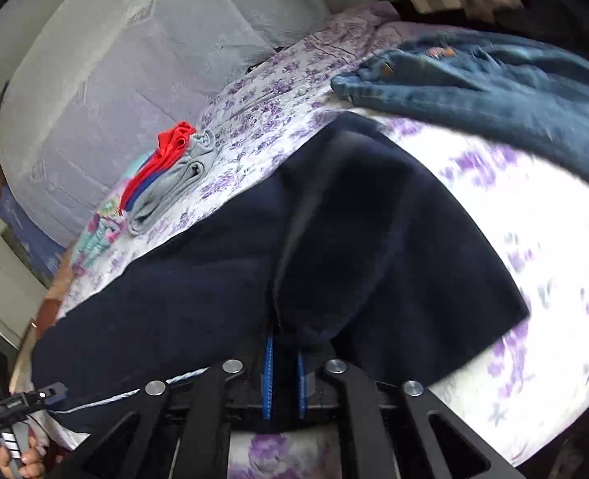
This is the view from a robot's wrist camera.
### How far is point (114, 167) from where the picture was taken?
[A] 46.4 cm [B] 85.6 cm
B

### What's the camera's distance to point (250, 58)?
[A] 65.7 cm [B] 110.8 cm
A

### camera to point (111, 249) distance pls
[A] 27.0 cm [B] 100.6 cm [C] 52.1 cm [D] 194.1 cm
C

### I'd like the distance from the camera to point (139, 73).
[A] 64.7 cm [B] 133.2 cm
A

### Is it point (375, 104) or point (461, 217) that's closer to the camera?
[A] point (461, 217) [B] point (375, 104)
A

